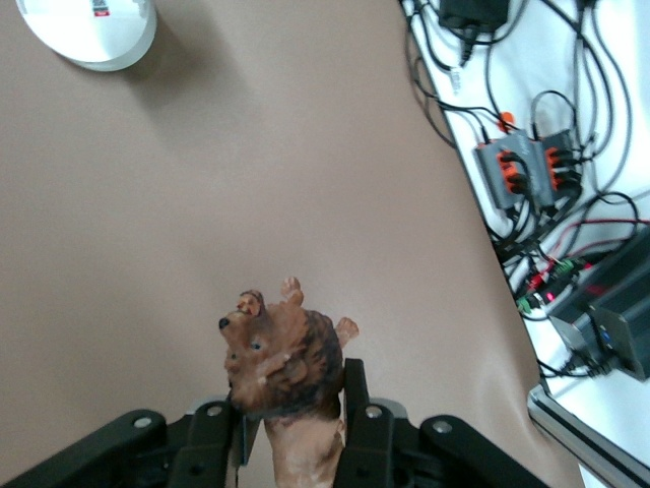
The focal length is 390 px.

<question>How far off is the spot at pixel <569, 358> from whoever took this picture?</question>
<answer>From the viewpoint of this photo, the spot at pixel <569, 358> is 643 mm away.</answer>
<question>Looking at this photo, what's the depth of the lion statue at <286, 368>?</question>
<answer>The image puts the lion statue at <286, 368> at a depth of 110 mm.</answer>
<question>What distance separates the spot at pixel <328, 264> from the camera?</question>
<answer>The scene depth at the spot at pixel <328, 264> is 523 mm.</answer>
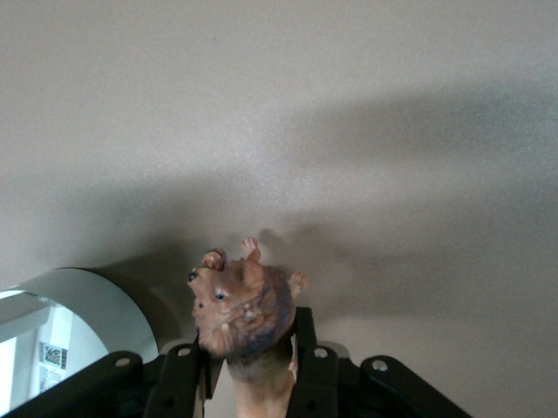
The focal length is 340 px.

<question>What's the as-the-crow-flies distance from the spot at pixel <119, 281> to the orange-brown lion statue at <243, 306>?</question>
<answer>Straight-line distance, the spot at pixel <119, 281> to the orange-brown lion statue at <243, 306>: 145 mm.</answer>
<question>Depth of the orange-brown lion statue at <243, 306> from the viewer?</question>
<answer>The camera sees the orange-brown lion statue at <243, 306> at a depth of 110 mm.</answer>
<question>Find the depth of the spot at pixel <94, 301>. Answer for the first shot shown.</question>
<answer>The spot at pixel <94, 301> appears at a camera distance of 465 mm.</answer>
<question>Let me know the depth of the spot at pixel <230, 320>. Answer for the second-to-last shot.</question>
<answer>The distance from the camera to the spot at pixel <230, 320> comes out to 114 mm.</answer>
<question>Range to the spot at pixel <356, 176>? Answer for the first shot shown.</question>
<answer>The image puts the spot at pixel <356, 176> at a depth of 511 mm.</answer>
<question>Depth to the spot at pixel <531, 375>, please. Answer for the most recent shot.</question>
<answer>The spot at pixel <531, 375> sits 180 mm from the camera.</answer>
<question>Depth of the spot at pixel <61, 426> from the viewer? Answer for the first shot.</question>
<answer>The spot at pixel <61, 426> sits 483 mm from the camera.</answer>
